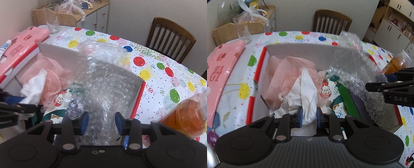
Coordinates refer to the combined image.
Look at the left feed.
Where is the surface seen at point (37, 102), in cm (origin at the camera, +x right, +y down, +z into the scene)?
(-13.1, 3.6, 19.4)

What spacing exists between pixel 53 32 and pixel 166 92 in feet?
1.768

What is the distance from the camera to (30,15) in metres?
0.514

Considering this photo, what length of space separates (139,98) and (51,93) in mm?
173

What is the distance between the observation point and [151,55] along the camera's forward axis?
424 millimetres

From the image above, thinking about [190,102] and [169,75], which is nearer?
[190,102]

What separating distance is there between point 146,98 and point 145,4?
36.29 inches

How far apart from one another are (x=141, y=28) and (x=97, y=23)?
0.464 m

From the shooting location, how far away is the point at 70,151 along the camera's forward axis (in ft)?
0.165

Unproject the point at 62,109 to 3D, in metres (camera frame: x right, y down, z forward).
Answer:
(-0.080, 0.050, 0.207)

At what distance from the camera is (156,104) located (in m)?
0.291

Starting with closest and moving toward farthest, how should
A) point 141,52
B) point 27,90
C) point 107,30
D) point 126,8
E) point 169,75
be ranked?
1. point 27,90
2. point 169,75
3. point 141,52
4. point 126,8
5. point 107,30

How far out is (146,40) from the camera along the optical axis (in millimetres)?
1040

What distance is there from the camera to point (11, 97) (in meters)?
0.156

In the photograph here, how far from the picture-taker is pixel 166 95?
314 mm

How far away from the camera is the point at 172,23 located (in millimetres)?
766

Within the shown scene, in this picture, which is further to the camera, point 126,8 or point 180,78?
point 126,8
